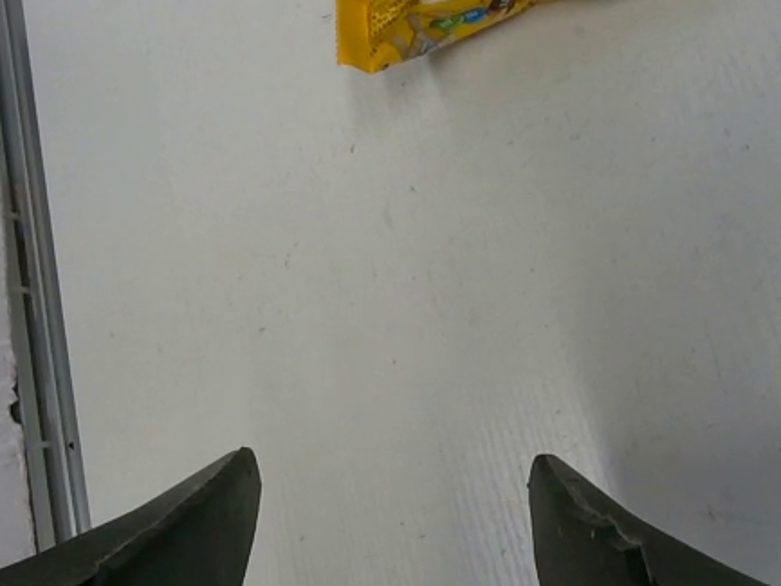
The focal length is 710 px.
For this image, determine the depth of the yellow packet. In centimeters, please.
=> 25.1 cm.
For this frame, decide whether the end effector is aligned with the yellow packet to within 1 cm. Return a boolean.
=> False
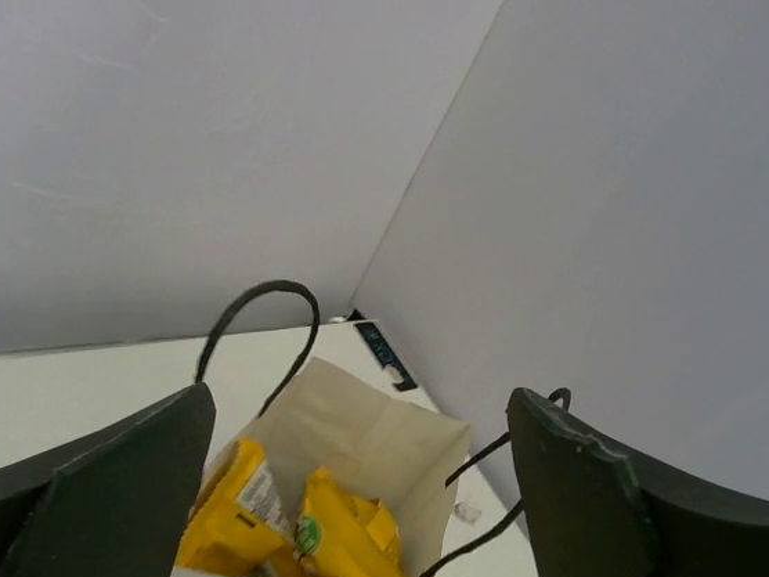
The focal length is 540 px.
For this image, determine the depth of the yellow packet at pixel column 346, row 533. In centimeters, please.
=> 22.7 cm.
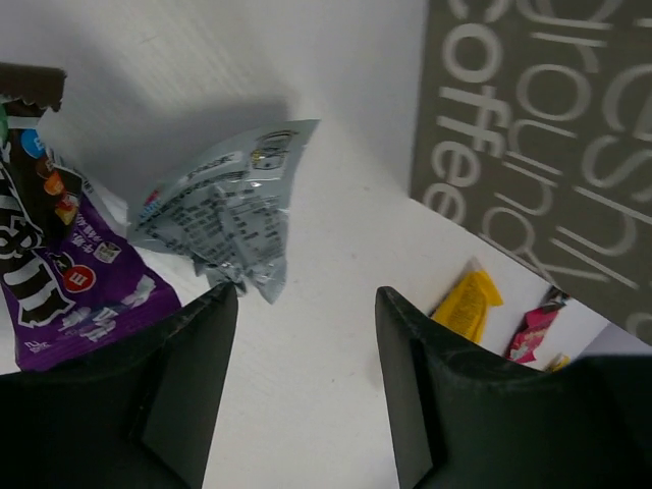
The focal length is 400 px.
For this image, determine the depth of the purple candy packet at pixel column 83, row 292. In centimeters, please.
=> 14.1 cm.
